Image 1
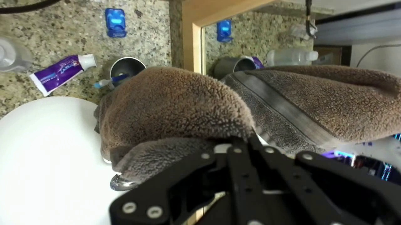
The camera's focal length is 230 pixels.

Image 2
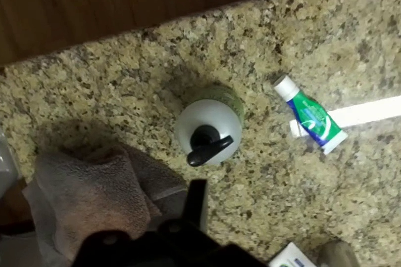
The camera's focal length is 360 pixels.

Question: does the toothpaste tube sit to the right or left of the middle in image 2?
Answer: right

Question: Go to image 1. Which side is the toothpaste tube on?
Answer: left

